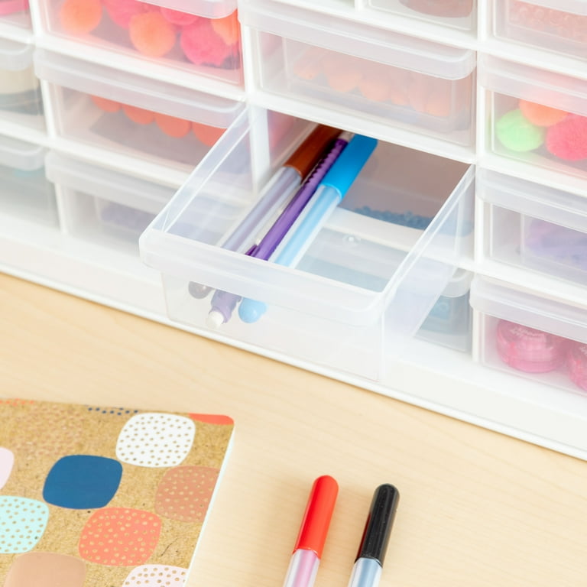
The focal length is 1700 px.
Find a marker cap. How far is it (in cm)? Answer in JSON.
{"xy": [317, 515], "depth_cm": 77.3}
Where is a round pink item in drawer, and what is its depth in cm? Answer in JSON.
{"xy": [530, 348], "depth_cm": 81.9}
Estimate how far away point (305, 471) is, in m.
0.806
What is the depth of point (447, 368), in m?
0.838
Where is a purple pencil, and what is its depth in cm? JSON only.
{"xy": [277, 231], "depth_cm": 78.8}
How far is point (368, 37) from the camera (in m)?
0.749
